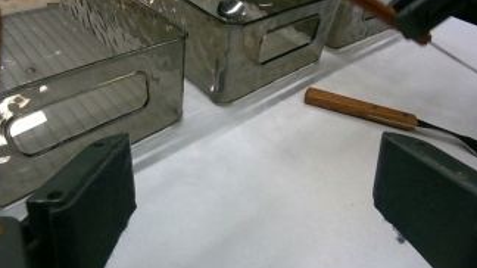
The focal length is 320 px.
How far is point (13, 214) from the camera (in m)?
0.19
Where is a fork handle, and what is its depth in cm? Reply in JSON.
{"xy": [321, 99], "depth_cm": 29.1}
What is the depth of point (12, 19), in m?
0.34
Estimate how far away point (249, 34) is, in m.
0.24
